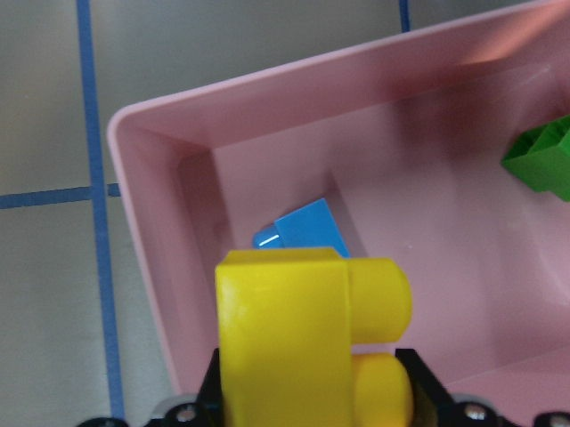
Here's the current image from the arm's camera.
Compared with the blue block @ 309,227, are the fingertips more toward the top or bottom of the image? bottom
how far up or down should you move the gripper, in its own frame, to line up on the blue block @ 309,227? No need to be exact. up: 4cm
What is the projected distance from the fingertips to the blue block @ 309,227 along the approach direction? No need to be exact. 12cm
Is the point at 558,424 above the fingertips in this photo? no
